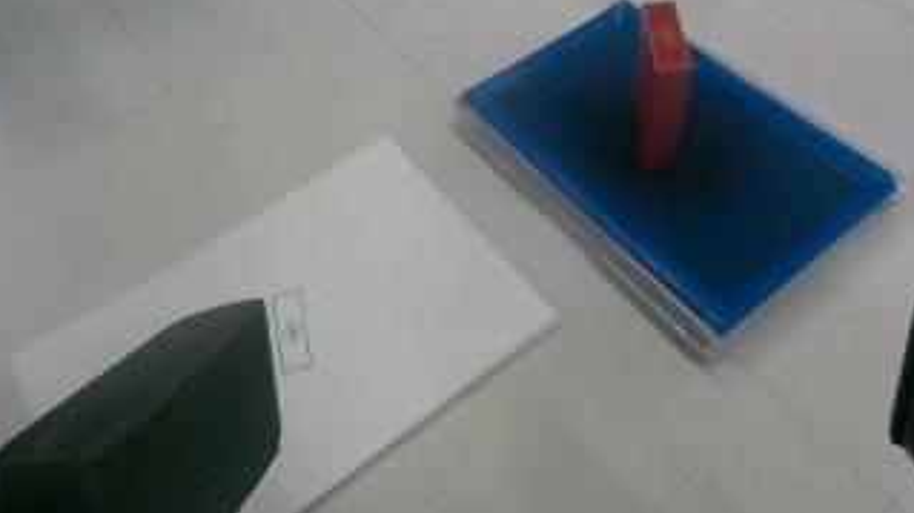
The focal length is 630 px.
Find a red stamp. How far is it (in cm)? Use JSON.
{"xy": [663, 78], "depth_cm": 17.7}
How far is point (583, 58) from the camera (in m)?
0.243
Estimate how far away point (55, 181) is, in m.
0.255
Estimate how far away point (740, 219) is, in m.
0.199
